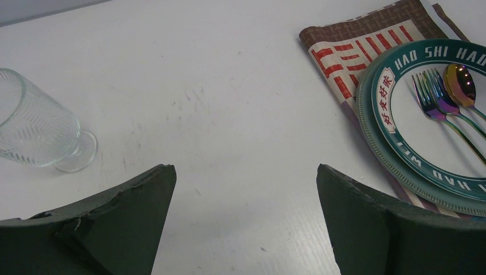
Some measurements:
<question>is the gripper right of the plate at (x=466, y=205)</question>
<answer>Nope</answer>
<question>Robot, how far forward along the tool axis is the plate at (x=466, y=205) from your fingertips (cm)?</question>
<answer>2.0</answer>
<question>Tell me whether the spoon at (x=458, y=78) is left or right of the end effector.</question>
<answer>right</answer>
<question>Should the end effector go left or right so it's aligned with the placemat at (x=345, y=44)?</question>
<answer>right</answer>
